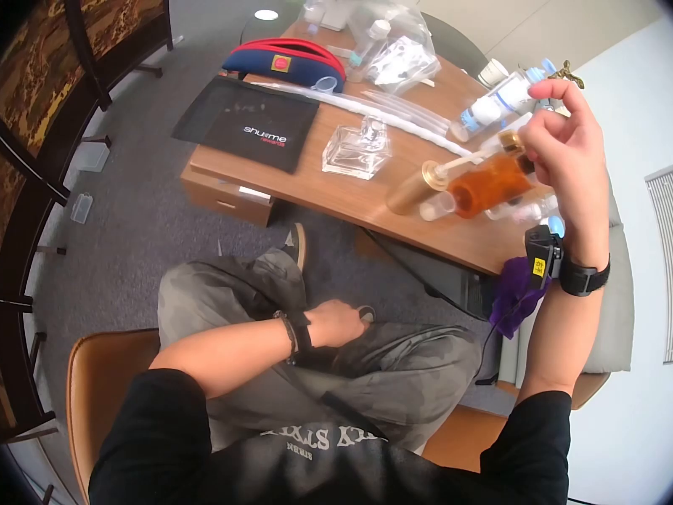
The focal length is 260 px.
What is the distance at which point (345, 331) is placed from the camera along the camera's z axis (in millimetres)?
412

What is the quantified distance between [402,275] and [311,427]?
810mm

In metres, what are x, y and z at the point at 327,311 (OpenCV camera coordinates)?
(-0.015, 0.094, 0.409)

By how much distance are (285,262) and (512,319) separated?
0.657 meters

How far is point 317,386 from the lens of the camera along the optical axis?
517 mm

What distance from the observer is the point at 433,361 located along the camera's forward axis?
0.434 m

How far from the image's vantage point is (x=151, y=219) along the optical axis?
0.766 metres

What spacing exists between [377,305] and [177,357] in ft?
2.636

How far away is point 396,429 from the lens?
1.314ft

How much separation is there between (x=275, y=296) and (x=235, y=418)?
0.423m

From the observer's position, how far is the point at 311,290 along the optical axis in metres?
0.892

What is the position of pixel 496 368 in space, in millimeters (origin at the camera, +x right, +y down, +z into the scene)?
(792, 579, 1022)

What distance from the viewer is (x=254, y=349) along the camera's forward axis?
0.321 metres

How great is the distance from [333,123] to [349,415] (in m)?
0.507

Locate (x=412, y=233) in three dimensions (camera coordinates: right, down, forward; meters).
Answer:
(0.106, -0.027, 0.351)

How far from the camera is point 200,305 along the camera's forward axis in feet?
1.126

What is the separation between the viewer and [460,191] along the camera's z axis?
38.4 cm

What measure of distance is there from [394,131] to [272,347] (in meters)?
0.368
